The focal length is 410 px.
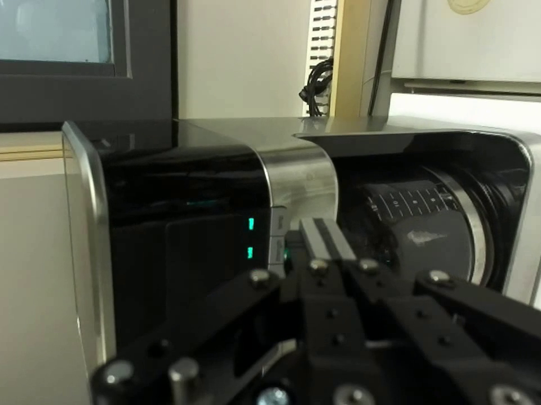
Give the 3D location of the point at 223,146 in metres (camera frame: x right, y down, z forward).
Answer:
(-0.025, -0.029, 0.214)

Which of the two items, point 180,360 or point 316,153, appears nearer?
point 180,360

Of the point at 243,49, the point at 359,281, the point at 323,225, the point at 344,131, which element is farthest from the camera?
the point at 243,49

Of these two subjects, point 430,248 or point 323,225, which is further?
point 430,248

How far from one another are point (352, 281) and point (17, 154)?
0.435 metres

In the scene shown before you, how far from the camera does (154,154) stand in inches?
7.68

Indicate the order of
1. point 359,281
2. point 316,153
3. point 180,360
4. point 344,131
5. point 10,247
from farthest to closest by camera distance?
point 10,247, point 344,131, point 316,153, point 359,281, point 180,360

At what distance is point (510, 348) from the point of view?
11.0 centimetres

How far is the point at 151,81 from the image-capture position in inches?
22.10

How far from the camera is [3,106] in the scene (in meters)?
0.475

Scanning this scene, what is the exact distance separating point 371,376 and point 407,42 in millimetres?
602

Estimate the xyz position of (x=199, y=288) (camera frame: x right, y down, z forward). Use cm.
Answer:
(-3.8, 4.6, 21.5)

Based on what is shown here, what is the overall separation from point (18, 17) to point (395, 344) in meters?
0.568

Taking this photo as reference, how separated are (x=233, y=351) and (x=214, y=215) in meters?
0.106

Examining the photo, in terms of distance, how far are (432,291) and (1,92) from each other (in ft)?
1.740

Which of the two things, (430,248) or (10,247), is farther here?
(10,247)

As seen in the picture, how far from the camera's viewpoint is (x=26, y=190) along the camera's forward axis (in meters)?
0.405

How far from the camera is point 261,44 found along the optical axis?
0.655 metres

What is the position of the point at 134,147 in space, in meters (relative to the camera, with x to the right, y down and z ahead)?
(-0.068, -0.028, 0.203)

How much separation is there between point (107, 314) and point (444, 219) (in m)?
0.240

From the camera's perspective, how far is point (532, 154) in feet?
1.024

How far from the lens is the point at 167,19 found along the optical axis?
21.81 inches

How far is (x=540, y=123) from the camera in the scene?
1.143 ft
